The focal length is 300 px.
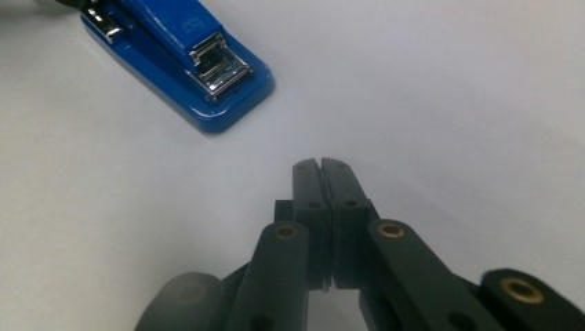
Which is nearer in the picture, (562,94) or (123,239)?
(123,239)

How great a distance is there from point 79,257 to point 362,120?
14.4 centimetres

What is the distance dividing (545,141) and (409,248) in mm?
131

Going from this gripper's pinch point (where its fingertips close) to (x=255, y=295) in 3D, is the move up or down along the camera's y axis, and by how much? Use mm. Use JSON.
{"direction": "down", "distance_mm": 16}

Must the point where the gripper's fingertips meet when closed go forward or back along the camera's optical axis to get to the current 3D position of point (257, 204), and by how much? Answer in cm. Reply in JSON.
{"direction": "forward", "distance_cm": 2.3}

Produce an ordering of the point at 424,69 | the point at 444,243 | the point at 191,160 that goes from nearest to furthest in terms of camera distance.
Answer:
the point at 444,243, the point at 191,160, the point at 424,69

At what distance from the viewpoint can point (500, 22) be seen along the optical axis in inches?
7.11

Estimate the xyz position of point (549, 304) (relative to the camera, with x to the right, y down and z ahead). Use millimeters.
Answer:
(43, 23, 50)

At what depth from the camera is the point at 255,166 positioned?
14.4 centimetres

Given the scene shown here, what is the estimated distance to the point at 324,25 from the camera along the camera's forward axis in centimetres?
18.5

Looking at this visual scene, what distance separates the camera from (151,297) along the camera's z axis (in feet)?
0.394

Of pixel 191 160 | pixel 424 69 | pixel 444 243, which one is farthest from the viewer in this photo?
pixel 424 69

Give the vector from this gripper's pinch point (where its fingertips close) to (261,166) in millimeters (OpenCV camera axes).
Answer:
(-23, -6, 32)

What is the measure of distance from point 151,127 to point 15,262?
81mm

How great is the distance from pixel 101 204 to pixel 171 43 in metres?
0.081

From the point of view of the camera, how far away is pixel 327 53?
17.4 centimetres

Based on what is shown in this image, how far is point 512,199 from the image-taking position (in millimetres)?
133

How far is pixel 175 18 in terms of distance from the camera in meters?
0.139

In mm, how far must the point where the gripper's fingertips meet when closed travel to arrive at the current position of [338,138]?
44

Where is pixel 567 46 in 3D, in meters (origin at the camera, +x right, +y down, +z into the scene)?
(0.158, -0.068, 0.171)

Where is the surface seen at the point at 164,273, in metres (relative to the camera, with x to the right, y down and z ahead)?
(-0.053, 0.045, 0.124)

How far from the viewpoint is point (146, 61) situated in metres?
0.161

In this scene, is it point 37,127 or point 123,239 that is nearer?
point 123,239

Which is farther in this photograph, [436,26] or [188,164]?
[436,26]

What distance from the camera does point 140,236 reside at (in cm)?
13.1

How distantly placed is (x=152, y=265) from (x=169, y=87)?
0.285 ft

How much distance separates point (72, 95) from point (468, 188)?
21.2 centimetres
